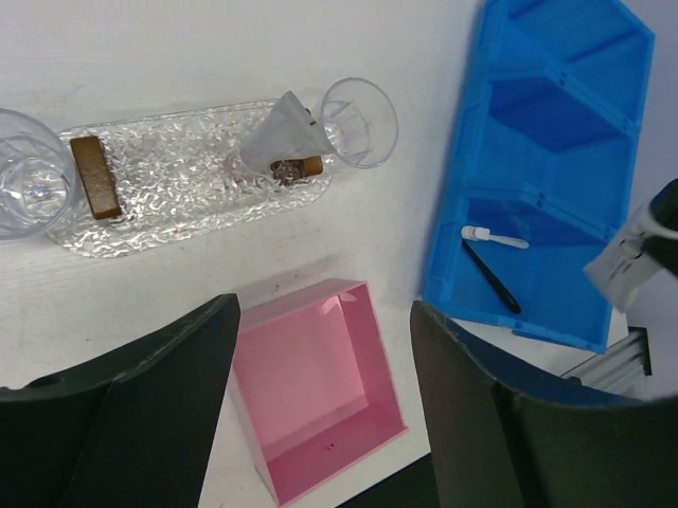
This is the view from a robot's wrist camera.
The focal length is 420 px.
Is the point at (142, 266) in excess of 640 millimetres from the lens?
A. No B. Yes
A
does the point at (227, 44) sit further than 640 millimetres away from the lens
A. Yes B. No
B
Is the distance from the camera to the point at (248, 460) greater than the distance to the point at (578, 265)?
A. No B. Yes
A
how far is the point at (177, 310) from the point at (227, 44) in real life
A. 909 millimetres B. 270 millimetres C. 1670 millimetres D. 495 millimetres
B
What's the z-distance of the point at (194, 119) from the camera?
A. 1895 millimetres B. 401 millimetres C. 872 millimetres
B
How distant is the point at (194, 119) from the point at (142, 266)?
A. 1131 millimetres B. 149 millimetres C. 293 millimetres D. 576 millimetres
B
